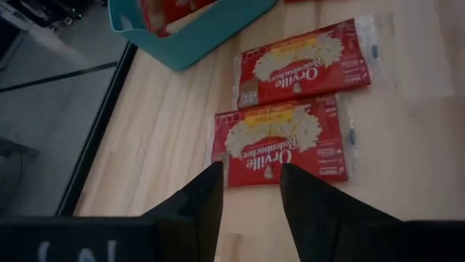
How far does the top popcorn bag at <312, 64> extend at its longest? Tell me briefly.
Maybe 175 millimeters.
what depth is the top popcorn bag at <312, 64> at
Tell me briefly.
Roughly 289 millimeters from the viewpoint.
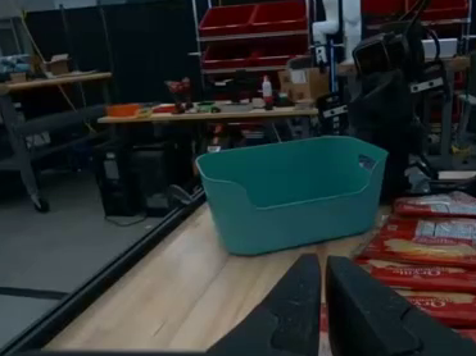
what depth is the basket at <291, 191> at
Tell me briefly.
Roughly 724 millimeters from the viewpoint.
